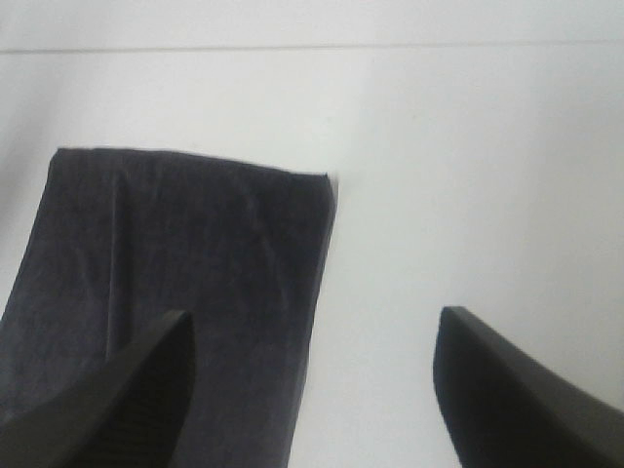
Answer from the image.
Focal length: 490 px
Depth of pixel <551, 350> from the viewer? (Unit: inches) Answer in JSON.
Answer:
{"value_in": 14.9}
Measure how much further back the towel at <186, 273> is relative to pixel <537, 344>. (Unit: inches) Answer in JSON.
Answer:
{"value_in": 2.7}
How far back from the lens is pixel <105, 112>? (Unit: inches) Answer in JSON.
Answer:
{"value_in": 21.3}
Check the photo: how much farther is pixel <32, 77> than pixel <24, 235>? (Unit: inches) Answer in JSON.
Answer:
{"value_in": 3.2}
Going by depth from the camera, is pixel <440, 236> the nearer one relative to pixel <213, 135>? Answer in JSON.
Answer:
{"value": true}
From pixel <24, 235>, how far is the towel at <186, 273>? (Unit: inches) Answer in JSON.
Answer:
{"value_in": 7.2}
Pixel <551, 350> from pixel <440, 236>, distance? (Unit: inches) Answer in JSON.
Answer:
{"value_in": 4.8}
